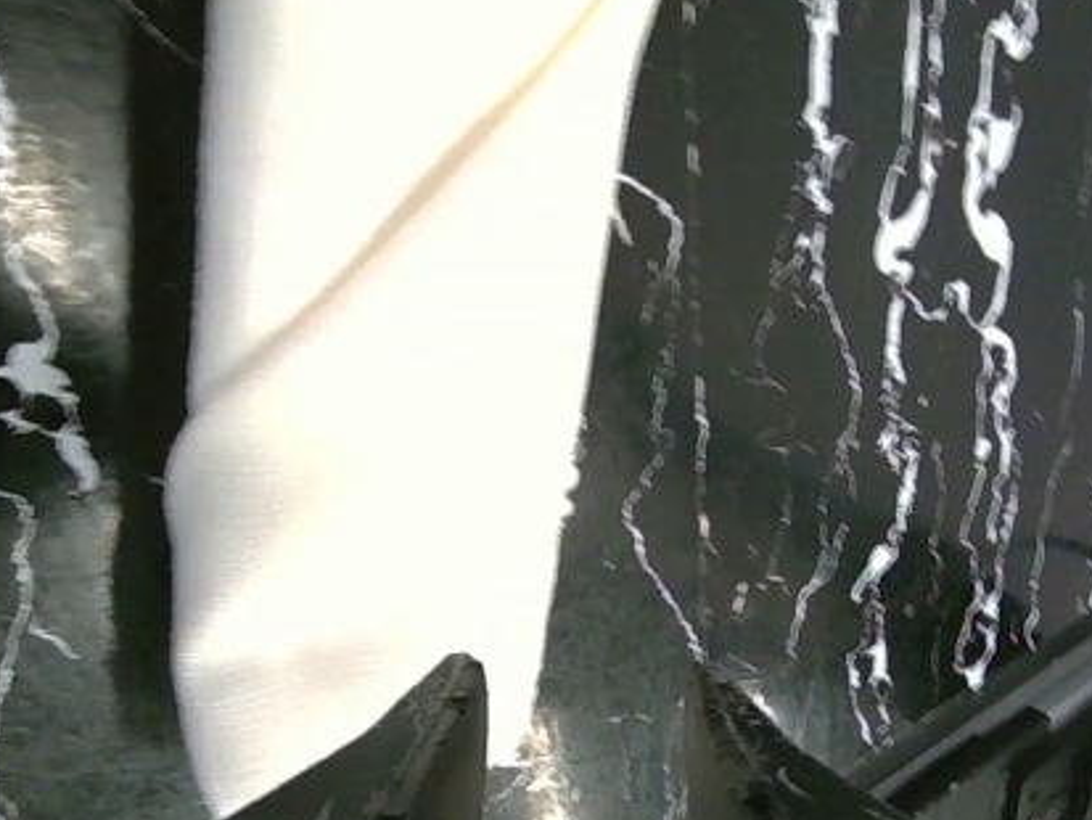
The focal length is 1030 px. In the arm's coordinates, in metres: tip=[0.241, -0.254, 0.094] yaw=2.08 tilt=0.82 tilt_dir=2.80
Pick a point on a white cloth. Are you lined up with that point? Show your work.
White cloth: at (421, 62)
Going straight down, the gripper lands at: (418, 573)
Error right in the picture ≈ 0.003 m
Error up in the picture ≈ 0.084 m
Picture right, in the arm's axes = (cos(yaw), sin(yaw)) = (cos(2.08), sin(2.08)) = (-0.487, 0.873)
Picture up, in the arm's axes = (-sin(yaw), cos(yaw)) = (-0.873, -0.487)
Move = error right × picture right + error up × picture up = 0.003 × (-0.487, 0.873) + 0.084 × (-0.873, -0.487) = (-0.075, -0.038) m
Goal = tip + move = (0.241, -0.254) + (-0.075, -0.038) = (0.166, -0.292) m
Length of the move = √((-0.075)² + (-0.038)²) = 0.084 m
Lined up (within 0.02 m)? 0.084 ≥ 0.02, so no
